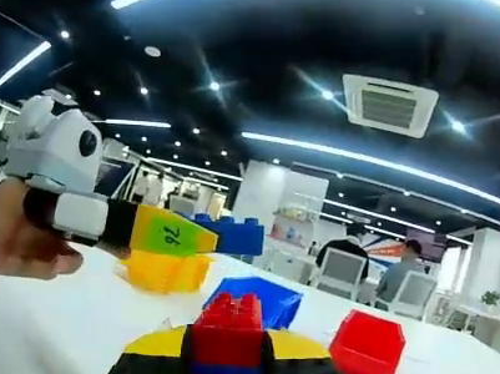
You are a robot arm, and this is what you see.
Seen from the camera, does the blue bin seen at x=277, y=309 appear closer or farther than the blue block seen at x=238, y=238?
farther
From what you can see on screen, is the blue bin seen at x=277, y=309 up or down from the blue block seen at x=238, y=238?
down
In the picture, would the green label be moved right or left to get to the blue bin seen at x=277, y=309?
right
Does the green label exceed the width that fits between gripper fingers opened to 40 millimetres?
No.
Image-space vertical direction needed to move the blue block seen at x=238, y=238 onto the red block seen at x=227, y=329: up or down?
down
